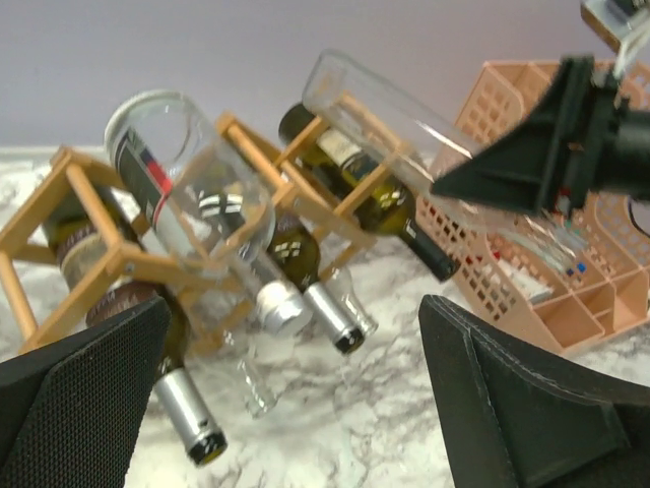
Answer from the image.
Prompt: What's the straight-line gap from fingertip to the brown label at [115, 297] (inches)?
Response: ~9.6 in

